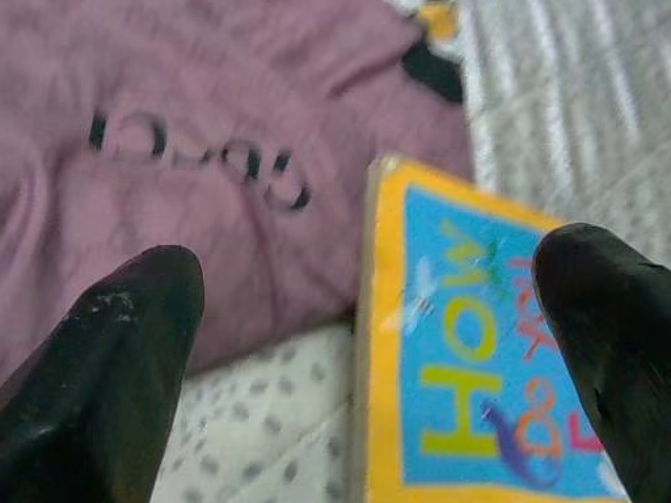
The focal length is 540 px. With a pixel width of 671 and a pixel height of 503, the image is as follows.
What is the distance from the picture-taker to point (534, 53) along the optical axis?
432 millimetres

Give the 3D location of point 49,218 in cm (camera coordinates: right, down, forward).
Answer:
(-8.9, -1.0, 16.6)

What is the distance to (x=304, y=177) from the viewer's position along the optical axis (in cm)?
22.9

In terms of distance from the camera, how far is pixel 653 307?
7.0 cm

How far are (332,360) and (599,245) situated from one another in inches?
6.87

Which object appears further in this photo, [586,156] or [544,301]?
[586,156]

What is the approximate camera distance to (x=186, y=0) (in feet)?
0.980

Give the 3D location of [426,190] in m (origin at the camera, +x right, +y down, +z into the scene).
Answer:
(0.046, -0.031, 0.269)

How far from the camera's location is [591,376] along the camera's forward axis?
85 mm

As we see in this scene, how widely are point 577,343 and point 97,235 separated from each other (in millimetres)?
144

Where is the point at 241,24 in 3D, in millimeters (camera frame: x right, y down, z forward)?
(-53, -130, 300)

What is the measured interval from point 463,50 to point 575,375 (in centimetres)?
34.5

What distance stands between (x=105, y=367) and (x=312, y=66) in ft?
0.875

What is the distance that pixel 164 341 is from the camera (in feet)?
0.264

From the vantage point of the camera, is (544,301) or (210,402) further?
(210,402)

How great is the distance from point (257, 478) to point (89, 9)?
0.223 metres

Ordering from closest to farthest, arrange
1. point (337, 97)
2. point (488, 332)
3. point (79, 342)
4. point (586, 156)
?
point (79, 342)
point (488, 332)
point (337, 97)
point (586, 156)

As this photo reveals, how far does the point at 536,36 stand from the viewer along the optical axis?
1.466ft

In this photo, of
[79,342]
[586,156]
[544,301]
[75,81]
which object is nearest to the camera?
[79,342]

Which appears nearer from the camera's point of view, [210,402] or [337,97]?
[210,402]

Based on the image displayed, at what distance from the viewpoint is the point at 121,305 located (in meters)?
0.072

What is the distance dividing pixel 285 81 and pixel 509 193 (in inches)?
6.68

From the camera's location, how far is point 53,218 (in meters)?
0.167
